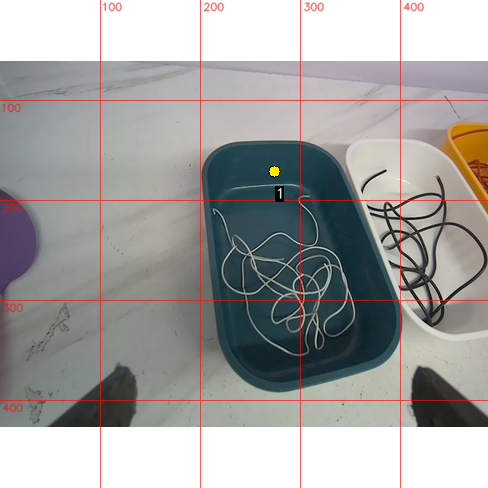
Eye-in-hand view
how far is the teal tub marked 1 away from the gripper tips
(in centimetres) 29.2 centimeters
